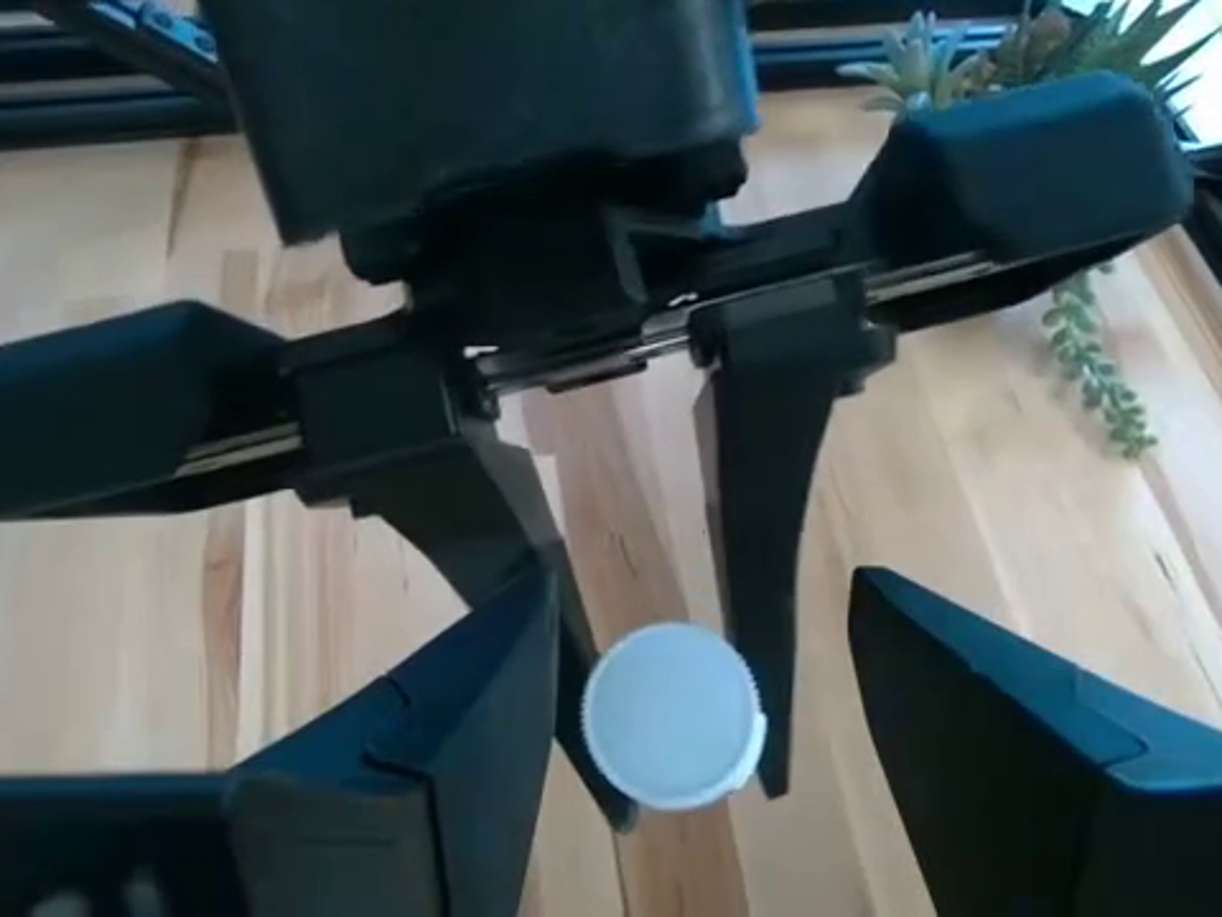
Guess how far the white cap near [670, 714] is from the lens.
A: 3 inches B: 5 inches
B
Can you estimate how wide the white cap near [670, 714] actually is?
A: 1 inch B: 2 inches
A
